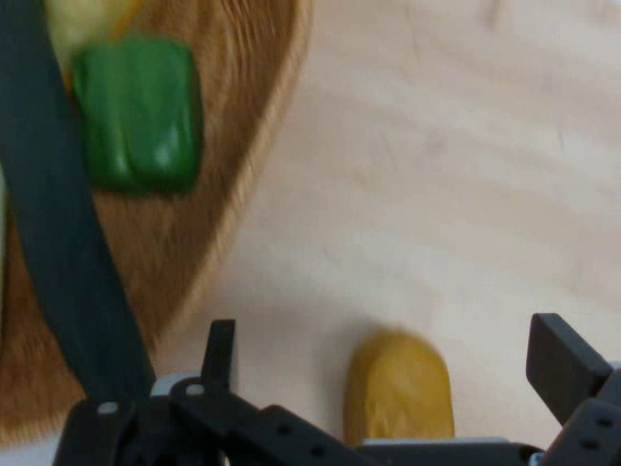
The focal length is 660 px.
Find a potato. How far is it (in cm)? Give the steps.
Position in the image: (398, 386)
Endpoints: (344, 389), (449, 380)
Span in the image = sqrt((449 - 344)^2 + (389 - 380)^2) = 105 px
True span ≈ 5.9 cm
Depth = focal length * true span / span in the image = 660 * 5.9 / 105 = 37.1 cm
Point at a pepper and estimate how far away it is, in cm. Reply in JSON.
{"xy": [138, 114], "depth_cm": 33.8}
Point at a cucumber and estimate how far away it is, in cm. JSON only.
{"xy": [48, 207], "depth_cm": 29.7}
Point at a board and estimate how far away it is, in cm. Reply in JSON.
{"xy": [448, 163], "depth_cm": 42.3}
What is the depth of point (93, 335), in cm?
28.7
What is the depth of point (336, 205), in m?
0.42
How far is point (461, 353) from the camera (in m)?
0.40
